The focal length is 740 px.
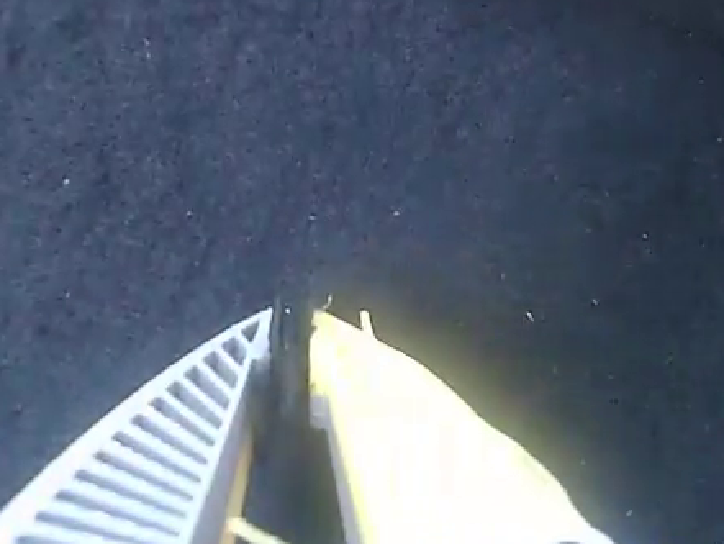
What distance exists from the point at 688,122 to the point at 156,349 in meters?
0.120

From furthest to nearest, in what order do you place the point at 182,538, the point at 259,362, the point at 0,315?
the point at 0,315
the point at 259,362
the point at 182,538

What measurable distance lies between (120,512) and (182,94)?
9.1cm

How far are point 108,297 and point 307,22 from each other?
70 millimetres

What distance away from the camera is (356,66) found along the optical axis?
0.155 m

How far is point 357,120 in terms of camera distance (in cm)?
15.4

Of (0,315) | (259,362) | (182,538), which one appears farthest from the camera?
(0,315)

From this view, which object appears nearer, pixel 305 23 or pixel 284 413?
pixel 284 413

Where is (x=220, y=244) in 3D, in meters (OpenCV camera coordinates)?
(-0.028, -0.005, 0.146)

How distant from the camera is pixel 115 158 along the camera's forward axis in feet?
0.481

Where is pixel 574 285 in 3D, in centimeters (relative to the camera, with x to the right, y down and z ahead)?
(4.3, 0.3, 15.3)

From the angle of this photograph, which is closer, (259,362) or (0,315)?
(259,362)

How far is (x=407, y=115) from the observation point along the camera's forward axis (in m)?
0.155

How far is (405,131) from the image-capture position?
154 mm

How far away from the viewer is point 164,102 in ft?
0.489

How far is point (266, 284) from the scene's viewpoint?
146 mm

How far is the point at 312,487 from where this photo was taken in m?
0.133

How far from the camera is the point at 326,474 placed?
13.3 centimetres

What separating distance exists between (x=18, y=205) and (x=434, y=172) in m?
0.083

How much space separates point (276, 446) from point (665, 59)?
11.5 centimetres

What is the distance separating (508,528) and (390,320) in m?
0.069

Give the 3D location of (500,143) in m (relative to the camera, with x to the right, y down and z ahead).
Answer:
(0.029, -0.027, 0.156)

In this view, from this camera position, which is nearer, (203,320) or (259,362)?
(259,362)
